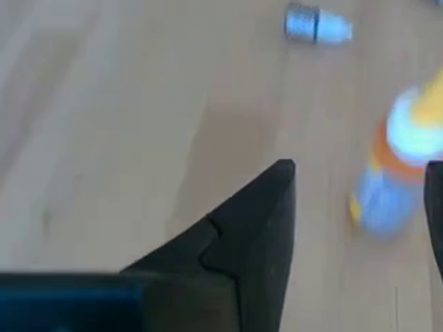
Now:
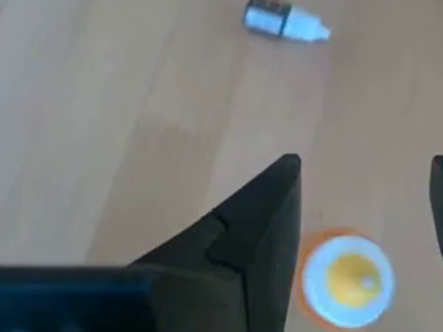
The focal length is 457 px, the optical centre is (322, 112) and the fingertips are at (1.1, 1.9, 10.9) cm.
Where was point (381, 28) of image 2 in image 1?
[391, 28]
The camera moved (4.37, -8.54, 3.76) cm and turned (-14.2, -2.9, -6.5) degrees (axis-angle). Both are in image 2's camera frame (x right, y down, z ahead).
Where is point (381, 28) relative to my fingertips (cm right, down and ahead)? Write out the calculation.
Match in image 1: (391, 28)
Lens distortion: small
Corrected for the turn = (391, 28) rotated by (14.2, 2.9, 6.5) degrees = (438, -88)
Parallax in y = -88 - 28 = -116 px
Pixels from centre = -88 - 112 = -200 px
Depth = (focal length × move down - pixels from centre × move ahead) / parallax = (457 × (-8.54) - (-200) × 3.76) / (-116) = (-3902.78 - (-752)) / (-116) = -3150.78 / (-116) = 27.2 cm
Right of the camera = (x - centre x) × depth / focal length = (381 - 322) × 27.2 / 457 = 3.5 cm
Down from the camera = (y - centre y) × depth / focal length = (28 - 112) × 27.2 / 457 = -5.0 cm
From the fingertips = (right, down, depth) - fingertips = (3.5, -5.0, 27.2) - (1.1, 1.9, 10.9) = (2.4, -6.9, 16.3) cm
Would closing now pinch that exact spot? no
